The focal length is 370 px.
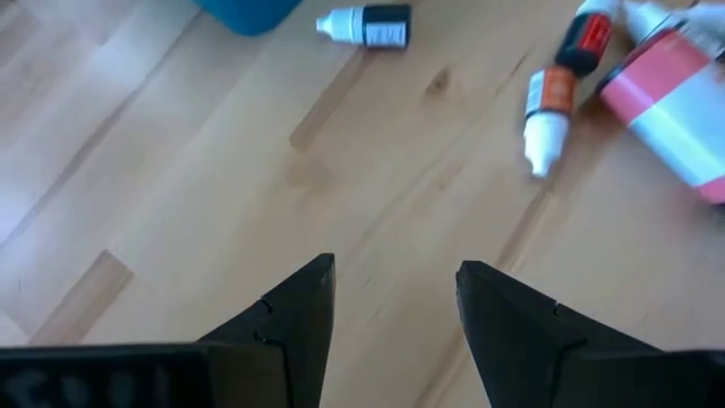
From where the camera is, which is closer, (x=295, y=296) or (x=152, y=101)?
(x=295, y=296)

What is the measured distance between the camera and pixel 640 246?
15.7 cm

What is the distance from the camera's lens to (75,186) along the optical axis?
19.2cm

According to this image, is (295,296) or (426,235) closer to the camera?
(295,296)

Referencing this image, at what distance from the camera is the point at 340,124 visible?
18.5cm

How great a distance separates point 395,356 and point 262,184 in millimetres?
102

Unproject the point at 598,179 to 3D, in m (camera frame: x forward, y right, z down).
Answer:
(0.166, 0.106, -0.013)

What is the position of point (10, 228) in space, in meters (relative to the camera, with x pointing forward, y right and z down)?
(0.190, -0.186, 0.011)

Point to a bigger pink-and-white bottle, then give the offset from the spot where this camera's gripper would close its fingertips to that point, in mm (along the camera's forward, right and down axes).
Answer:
(668, 96), offset (32, 108, -62)

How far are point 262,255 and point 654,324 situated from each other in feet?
0.562

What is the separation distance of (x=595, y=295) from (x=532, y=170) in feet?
0.196

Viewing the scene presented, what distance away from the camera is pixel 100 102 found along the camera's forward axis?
20.3 cm

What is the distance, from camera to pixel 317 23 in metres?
0.188

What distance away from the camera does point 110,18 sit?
216 mm

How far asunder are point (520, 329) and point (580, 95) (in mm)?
149

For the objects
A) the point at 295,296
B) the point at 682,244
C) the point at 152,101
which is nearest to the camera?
the point at 295,296

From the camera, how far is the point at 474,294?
9.2 centimetres

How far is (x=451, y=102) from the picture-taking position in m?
0.182
